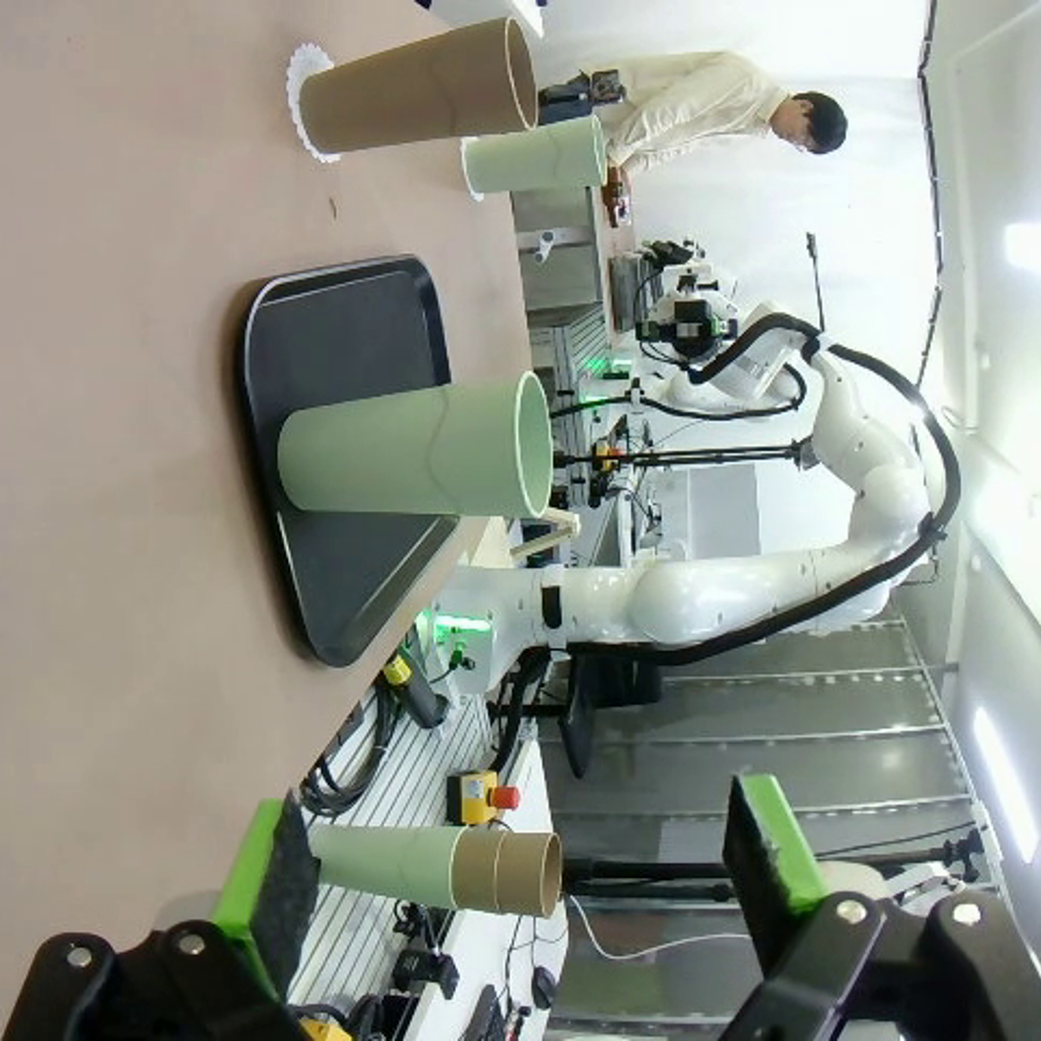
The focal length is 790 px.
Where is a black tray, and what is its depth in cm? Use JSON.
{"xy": [335, 335], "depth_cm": 55.5}
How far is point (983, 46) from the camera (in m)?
2.425
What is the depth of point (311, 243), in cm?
52.5
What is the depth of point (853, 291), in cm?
308.4
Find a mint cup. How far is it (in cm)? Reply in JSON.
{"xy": [465, 450], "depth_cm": 42.0}
